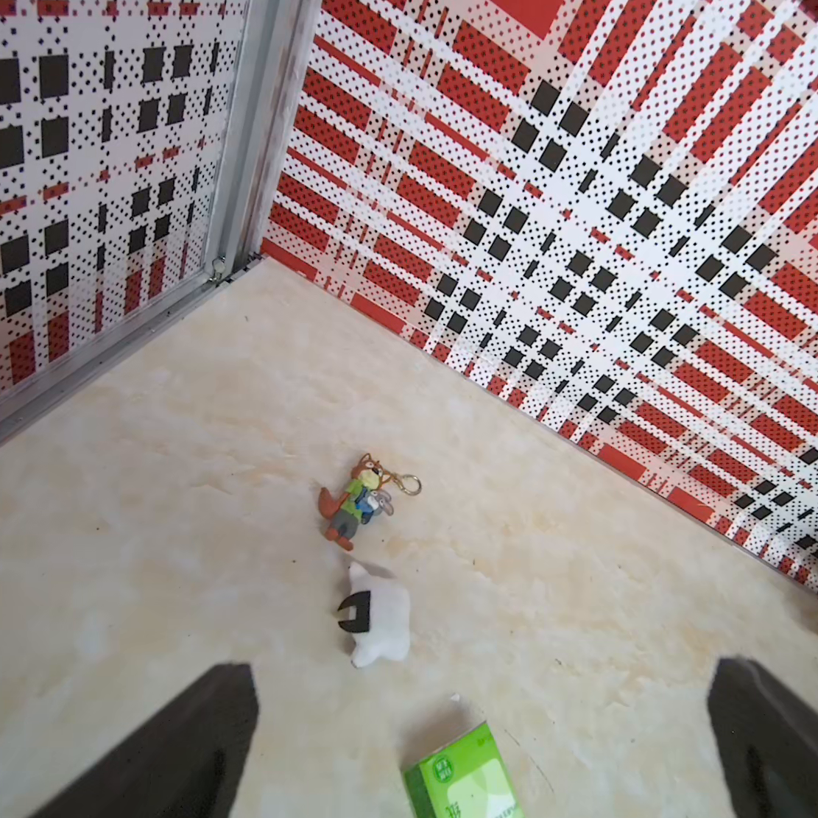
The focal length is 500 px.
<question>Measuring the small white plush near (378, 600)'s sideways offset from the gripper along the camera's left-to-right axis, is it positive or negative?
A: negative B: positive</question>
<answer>A</answer>
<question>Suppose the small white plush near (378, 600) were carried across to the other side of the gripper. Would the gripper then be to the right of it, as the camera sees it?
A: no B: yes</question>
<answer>A</answer>
